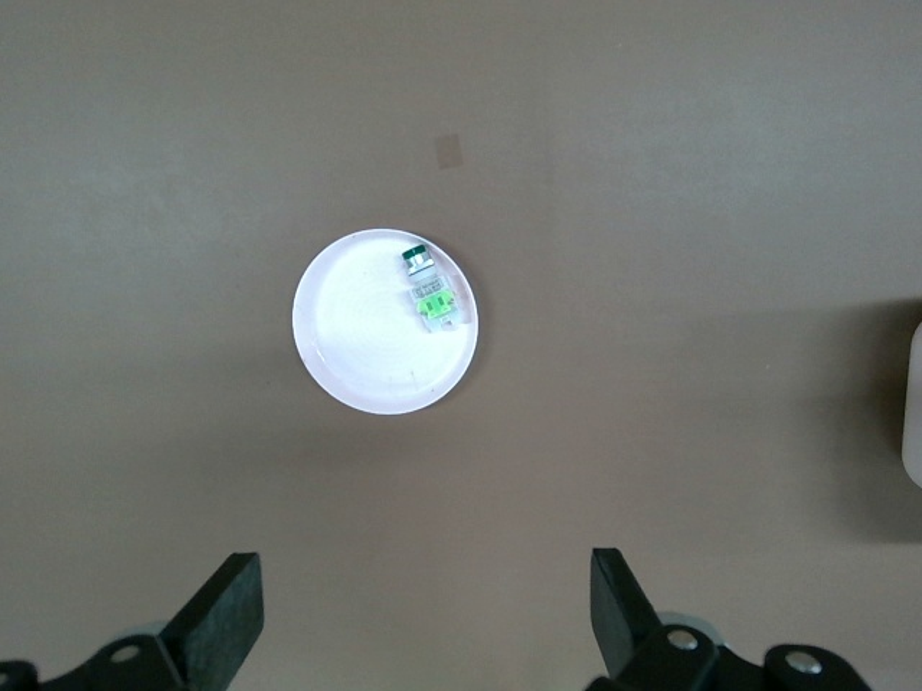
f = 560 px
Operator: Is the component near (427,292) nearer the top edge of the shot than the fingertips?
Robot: Yes.
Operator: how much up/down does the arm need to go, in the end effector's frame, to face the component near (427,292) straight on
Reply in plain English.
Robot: Estimate: 85mm up.
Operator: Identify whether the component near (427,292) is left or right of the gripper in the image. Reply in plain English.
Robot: Confirmed: left.
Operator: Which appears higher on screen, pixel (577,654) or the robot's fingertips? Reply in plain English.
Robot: The robot's fingertips are higher in the image.
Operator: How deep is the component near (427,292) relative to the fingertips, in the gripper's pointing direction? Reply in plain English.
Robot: 378mm more.
